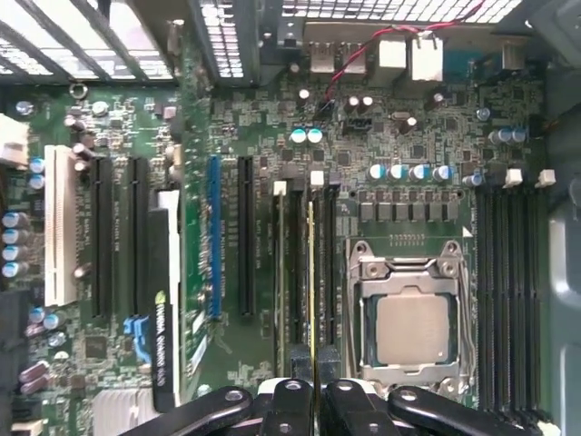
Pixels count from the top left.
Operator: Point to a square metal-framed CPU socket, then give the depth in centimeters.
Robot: (413,328), 21.0 cm
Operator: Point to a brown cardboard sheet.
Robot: I can't spot any brown cardboard sheet.
